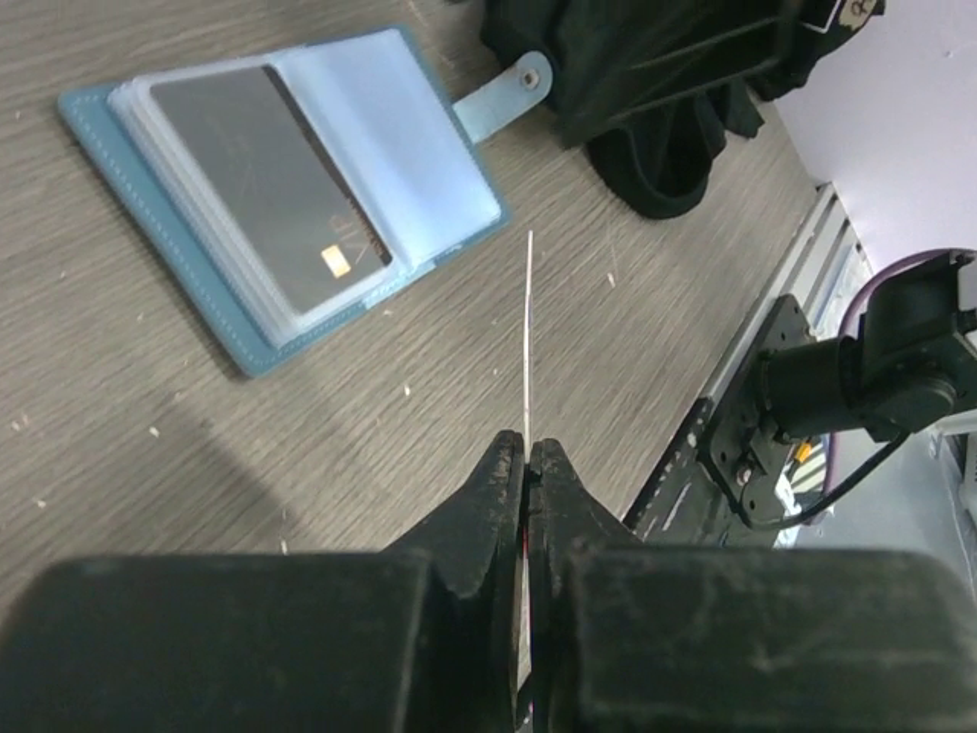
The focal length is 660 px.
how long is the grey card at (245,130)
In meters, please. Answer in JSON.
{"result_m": 0.085}

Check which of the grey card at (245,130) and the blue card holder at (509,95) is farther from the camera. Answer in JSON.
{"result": "blue card holder"}

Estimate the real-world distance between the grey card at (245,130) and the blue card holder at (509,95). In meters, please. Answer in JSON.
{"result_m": 0.131}

